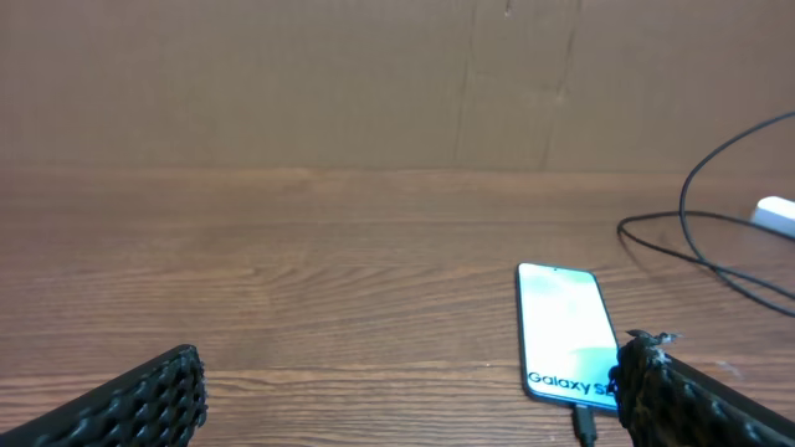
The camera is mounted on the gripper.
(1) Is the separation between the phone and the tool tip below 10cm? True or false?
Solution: False
